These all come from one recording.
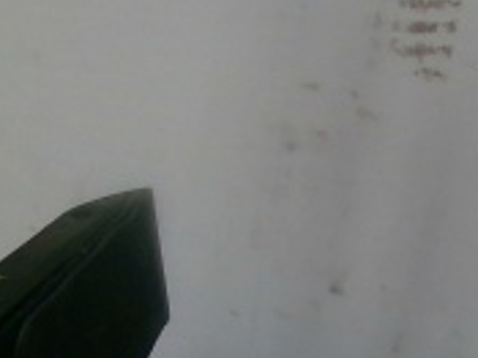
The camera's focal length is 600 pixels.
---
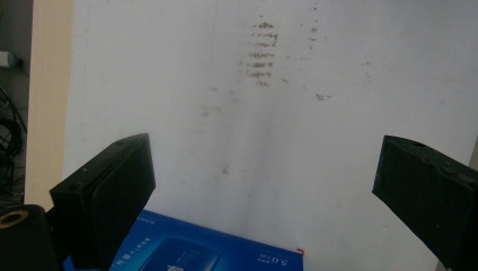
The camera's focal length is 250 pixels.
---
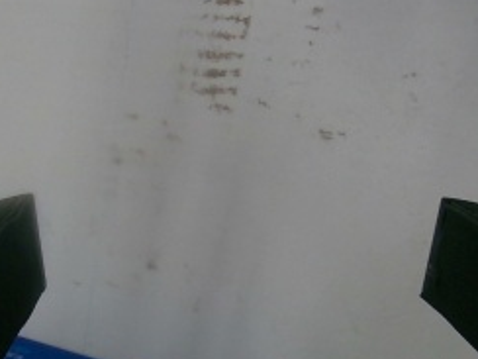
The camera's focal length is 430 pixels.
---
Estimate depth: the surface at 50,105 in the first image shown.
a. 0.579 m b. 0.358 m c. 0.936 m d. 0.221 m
b
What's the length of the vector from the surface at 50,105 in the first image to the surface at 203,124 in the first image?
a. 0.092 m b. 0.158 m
a
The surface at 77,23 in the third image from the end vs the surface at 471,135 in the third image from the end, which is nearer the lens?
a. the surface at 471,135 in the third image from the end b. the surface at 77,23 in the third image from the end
a
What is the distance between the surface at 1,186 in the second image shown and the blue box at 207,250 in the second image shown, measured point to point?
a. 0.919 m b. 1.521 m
b
